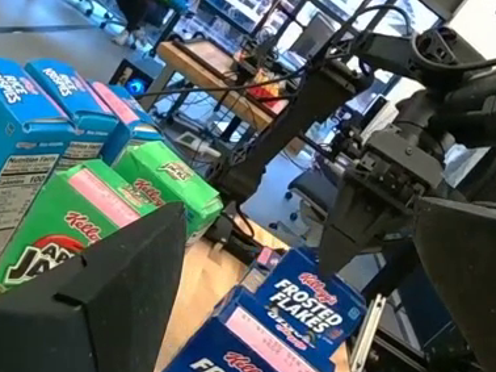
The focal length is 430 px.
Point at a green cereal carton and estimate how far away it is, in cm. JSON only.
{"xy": [152, 167], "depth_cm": 29.3}
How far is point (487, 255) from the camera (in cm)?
7.5
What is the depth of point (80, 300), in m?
0.060
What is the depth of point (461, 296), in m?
0.085
